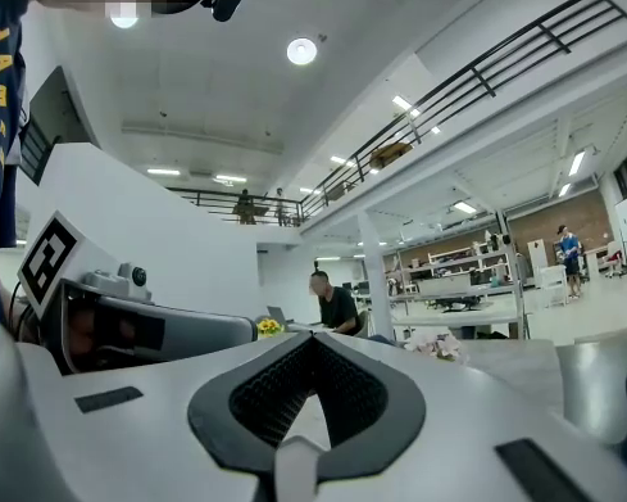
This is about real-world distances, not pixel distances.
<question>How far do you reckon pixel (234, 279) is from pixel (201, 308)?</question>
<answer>Approx. 67 cm</answer>
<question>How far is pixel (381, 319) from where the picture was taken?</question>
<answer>Approx. 301 cm</answer>
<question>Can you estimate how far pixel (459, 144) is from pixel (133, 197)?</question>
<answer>Approx. 429 cm</answer>
